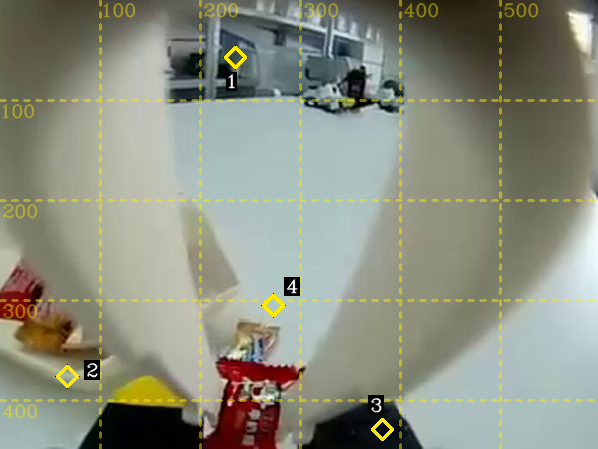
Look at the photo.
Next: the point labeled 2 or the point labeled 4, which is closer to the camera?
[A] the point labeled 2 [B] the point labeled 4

A

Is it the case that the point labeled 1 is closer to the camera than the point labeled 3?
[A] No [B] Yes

A

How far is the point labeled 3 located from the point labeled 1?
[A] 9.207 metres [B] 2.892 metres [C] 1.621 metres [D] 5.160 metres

B

